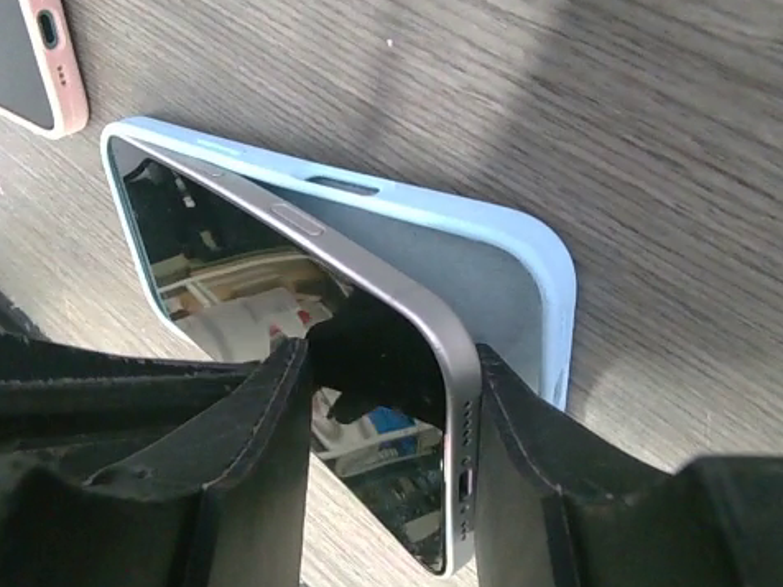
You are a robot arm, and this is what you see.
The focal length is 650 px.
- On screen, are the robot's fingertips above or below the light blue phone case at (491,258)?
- The robot's fingertips appear below the light blue phone case at (491,258) in the picture.
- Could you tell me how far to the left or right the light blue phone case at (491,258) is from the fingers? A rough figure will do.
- About 2cm to the right, I think.
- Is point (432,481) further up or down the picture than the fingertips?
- In the picture, point (432,481) appears further down.
